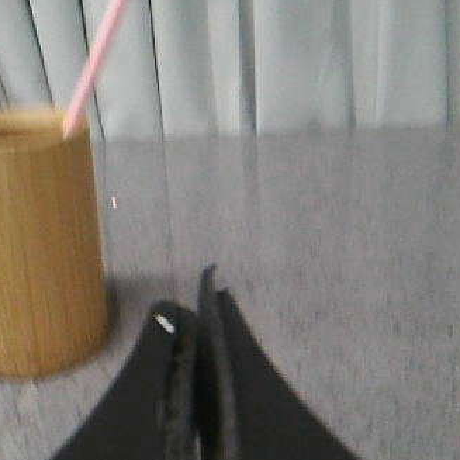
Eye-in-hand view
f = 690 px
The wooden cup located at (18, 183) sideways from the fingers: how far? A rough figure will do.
Left: 3 inches
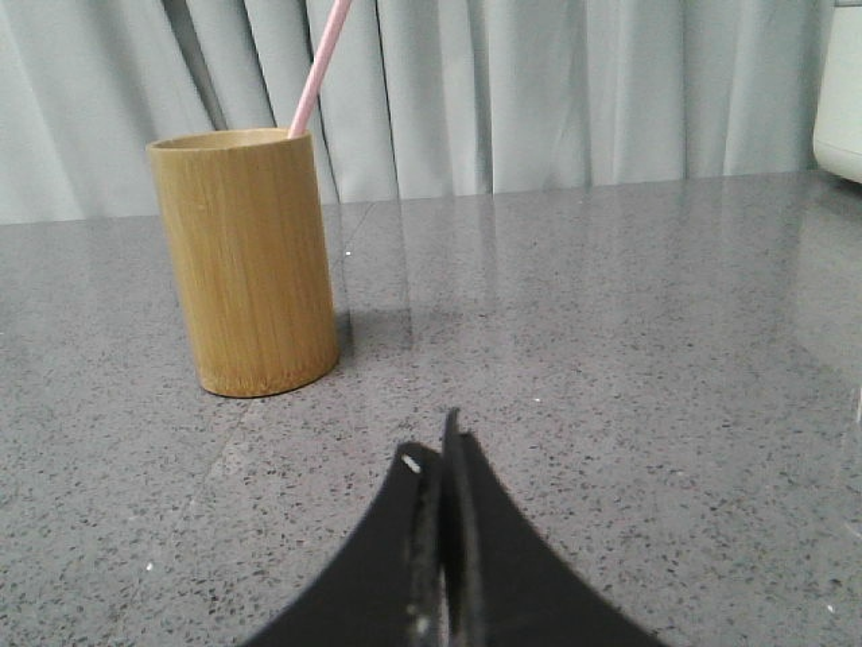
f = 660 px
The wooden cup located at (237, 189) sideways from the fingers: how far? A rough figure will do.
Left: 4 inches
